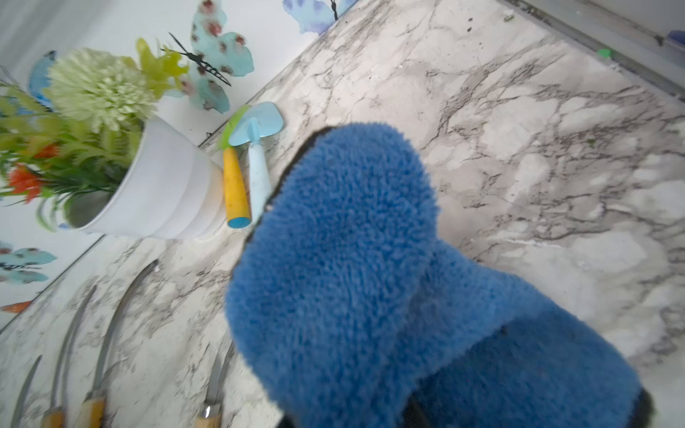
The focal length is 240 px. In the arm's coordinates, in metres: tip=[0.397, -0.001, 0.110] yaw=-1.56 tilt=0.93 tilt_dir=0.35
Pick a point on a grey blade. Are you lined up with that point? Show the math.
Grey blade: pixel (151, 266)
Where the gripper would land, going straight down: (406, 336)
Gap right in the picture ≈ -0.359 m
Gap up in the picture ≈ 0.075 m
Picture right, in the arm's axes = (cos(yaw), sin(yaw)) = (cos(-1.56), sin(-1.56)) = (0.011, -1.000)
Picture up, in the arm's axes = (-sin(yaw), cos(yaw)) = (1.000, 0.011)
Move = gap right * picture right + gap up * picture up = -0.359 * (0.011, -1.000) + 0.075 * (1.000, 0.011) = (0.071, 0.360) m
Target = tip + move = (0.397, -0.001) + (0.071, 0.360) = (0.468, 0.359) m
Distance to move = sqrt(0.071^2 + 0.360^2) = 0.367 m
Lined up (within 0.02 m)? 0.367 >= 0.02, so no
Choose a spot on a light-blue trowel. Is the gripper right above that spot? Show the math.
Light-blue trowel: pixel (260, 123)
Where the gripper would land, going straight down: (406, 336)
Gap right in the picture ≈ -0.151 m
Gap up in the picture ≈ 0.217 m
Picture right, in the arm's axes = (cos(yaw), sin(yaw)) = (cos(-1.56), sin(-1.56)) = (0.011, -1.000)
Picture up, in the arm's axes = (-sin(yaw), cos(yaw)) = (1.000, 0.011)
Move = gap right * picture right + gap up * picture up = -0.151 * (0.011, -1.000) + 0.217 * (1.000, 0.011) = (0.215, 0.153) m
Target = tip + move = (0.397, -0.001) + (0.215, 0.153) = (0.612, 0.152) m
Distance to move = sqrt(0.215^2 + 0.153^2) = 0.264 m
Lined up (within 0.02 m)? 0.264 >= 0.02, so no
